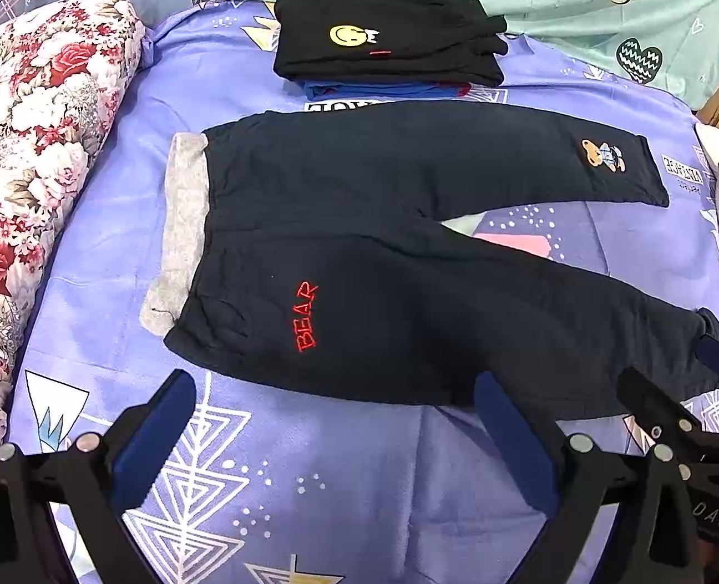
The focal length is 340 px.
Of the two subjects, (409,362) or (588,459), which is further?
(409,362)

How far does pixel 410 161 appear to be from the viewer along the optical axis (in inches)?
12.29

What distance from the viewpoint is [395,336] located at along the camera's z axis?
273mm

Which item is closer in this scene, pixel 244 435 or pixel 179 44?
pixel 244 435

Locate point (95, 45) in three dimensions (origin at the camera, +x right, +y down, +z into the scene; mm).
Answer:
(-361, -344, 267)

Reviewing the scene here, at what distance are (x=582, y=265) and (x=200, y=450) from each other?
1.275 ft

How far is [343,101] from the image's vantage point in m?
0.355

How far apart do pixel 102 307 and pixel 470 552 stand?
1.350 ft

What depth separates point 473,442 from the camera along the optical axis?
249mm

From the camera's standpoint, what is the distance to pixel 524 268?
0.287m

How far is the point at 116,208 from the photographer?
31.4 cm

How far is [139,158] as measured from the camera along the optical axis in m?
0.337

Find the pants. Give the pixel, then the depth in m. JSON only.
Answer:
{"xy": [389, 277], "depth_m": 0.287}

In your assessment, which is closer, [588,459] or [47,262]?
[588,459]

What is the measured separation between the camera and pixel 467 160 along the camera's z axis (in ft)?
1.011

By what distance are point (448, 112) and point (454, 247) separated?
15.1 cm

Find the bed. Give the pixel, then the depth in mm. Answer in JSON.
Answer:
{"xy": [334, 504], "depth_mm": 229}

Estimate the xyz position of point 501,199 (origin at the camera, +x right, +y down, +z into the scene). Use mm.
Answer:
(144, -91, 312)

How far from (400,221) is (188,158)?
0.769 ft
